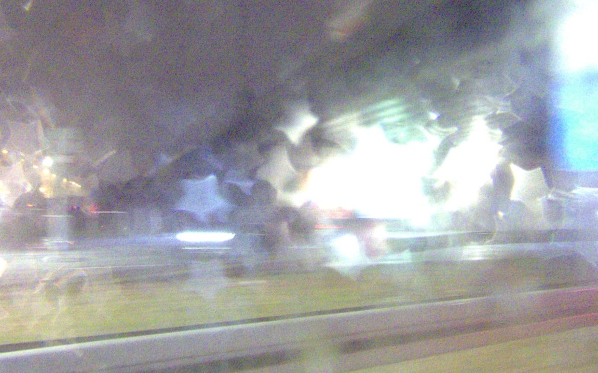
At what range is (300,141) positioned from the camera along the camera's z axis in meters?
27.5

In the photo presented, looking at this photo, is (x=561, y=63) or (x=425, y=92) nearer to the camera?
(x=561, y=63)

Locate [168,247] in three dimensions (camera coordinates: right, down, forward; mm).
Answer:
(-3948, 1785, 15141)

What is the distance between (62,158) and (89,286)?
8706mm

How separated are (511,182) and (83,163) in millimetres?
38891

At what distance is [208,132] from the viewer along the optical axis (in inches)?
1467

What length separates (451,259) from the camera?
38.4 feet

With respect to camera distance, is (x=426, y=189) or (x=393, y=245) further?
(x=426, y=189)

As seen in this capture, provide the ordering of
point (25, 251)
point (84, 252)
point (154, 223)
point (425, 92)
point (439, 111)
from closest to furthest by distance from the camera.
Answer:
1. point (25, 251)
2. point (84, 252)
3. point (425, 92)
4. point (439, 111)
5. point (154, 223)

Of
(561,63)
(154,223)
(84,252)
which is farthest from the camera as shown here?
(154,223)

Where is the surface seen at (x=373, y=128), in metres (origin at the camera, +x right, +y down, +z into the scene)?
(3.67, -2.82, 26.34)

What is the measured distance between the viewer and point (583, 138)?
5436 mm

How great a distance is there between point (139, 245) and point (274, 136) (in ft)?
51.3

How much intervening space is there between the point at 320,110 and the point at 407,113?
13.5 feet

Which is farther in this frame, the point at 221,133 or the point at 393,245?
the point at 221,133

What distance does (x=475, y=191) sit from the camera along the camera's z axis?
34.0 metres

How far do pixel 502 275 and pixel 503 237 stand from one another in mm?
3927

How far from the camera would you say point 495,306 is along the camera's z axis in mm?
6996

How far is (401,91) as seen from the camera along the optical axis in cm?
1761

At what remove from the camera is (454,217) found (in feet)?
108

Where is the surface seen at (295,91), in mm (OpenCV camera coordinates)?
(-244, -4345, 24610)

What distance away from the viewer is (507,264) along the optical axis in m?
11.5

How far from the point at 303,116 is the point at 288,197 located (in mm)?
4159
